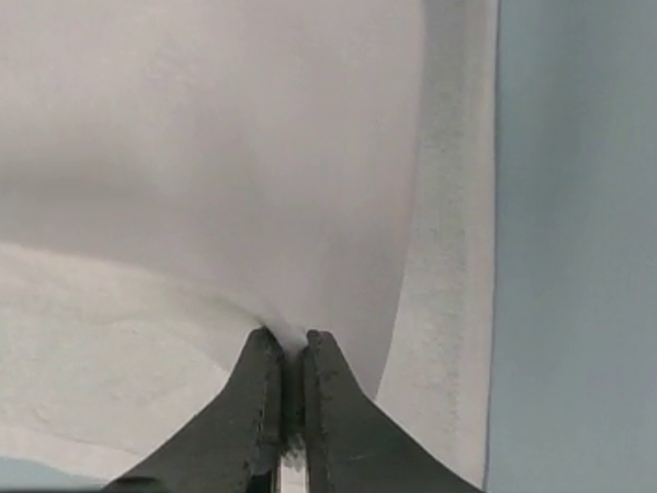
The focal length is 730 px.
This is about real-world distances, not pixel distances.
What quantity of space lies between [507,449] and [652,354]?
4.9cm

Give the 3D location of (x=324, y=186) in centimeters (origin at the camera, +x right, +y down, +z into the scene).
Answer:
(-0.1, -1.7, 21.2)

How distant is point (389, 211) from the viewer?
0.208 meters

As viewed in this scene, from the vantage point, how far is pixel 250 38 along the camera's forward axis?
0.703 feet

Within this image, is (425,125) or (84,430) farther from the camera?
(84,430)

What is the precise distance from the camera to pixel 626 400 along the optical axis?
0.194 meters

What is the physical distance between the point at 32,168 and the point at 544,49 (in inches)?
6.94

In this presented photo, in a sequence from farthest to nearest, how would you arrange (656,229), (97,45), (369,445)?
(97,45)
(656,229)
(369,445)

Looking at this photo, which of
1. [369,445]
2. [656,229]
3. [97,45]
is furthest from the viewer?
[97,45]

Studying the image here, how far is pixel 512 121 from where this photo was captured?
19.2 centimetres

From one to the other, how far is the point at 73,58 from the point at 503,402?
17.5 cm

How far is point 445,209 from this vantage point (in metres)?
0.202

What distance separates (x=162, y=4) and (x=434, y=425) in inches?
5.94

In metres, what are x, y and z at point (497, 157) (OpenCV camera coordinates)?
(0.044, -0.023, 0.195)

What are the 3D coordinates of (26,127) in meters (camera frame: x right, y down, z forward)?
(-0.107, -0.042, 0.257)

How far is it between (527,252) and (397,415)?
6.4cm

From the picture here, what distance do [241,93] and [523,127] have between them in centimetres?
8.2

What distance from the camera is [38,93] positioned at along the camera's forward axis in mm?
252

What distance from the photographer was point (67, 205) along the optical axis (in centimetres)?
25.4

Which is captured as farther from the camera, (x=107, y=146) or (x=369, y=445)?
(x=107, y=146)

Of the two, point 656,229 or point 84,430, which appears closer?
point 656,229

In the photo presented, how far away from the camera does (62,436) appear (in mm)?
284

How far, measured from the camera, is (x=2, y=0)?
0.818 feet
